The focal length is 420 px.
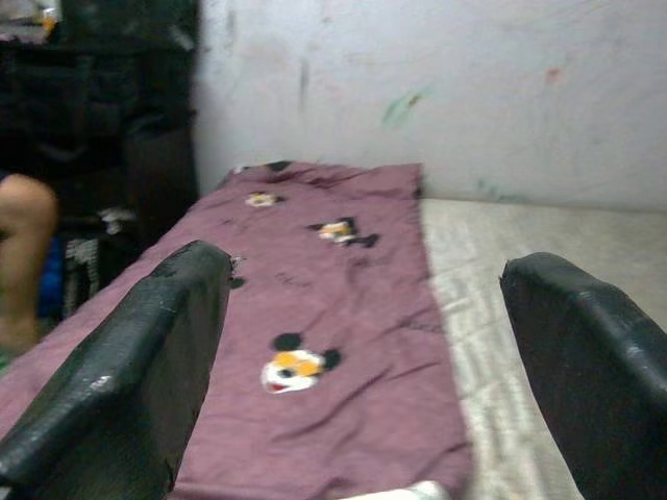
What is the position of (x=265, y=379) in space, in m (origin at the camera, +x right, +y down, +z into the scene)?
(-0.101, 0.196, 0.620)

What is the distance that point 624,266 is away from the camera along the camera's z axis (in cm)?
96.0

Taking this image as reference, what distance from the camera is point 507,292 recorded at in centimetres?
10.4

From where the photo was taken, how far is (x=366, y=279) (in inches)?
33.64

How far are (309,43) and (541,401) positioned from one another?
1.305 metres

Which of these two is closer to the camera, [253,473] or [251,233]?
[253,473]

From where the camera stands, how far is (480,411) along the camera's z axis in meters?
0.583

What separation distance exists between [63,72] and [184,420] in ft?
3.749

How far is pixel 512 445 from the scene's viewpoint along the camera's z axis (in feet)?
1.758

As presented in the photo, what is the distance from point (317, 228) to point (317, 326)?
14.87 inches

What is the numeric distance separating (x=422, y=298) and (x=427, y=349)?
0.127 meters

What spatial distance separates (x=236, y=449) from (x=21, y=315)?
0.827 metres

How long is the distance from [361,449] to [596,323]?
1.638 feet

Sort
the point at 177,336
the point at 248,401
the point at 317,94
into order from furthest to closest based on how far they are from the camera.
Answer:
the point at 317,94
the point at 248,401
the point at 177,336

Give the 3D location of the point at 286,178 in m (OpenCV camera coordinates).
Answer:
(-0.151, -0.209, 1.327)

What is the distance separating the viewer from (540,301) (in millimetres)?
85

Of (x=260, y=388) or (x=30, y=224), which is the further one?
(x=30, y=224)

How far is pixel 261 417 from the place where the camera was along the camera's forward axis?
21.83 inches

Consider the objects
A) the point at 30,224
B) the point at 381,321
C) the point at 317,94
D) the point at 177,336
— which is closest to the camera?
the point at 177,336

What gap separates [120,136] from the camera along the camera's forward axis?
40.43 inches

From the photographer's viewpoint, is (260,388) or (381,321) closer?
(260,388)

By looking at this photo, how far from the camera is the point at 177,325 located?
0.228 feet

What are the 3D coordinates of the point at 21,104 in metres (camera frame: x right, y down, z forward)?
(-0.736, -0.332, 1.001)
